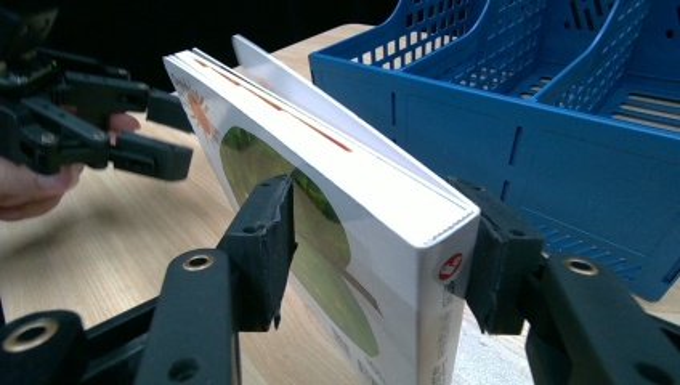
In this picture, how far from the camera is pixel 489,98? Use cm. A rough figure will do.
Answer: 18cm
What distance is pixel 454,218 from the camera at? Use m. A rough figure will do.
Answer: 0.07m
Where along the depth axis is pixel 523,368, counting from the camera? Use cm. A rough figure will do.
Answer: 16cm
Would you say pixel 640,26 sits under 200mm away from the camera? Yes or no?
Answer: no
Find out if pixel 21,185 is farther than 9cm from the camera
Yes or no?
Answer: yes
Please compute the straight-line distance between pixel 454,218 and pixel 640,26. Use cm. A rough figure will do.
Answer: 37cm
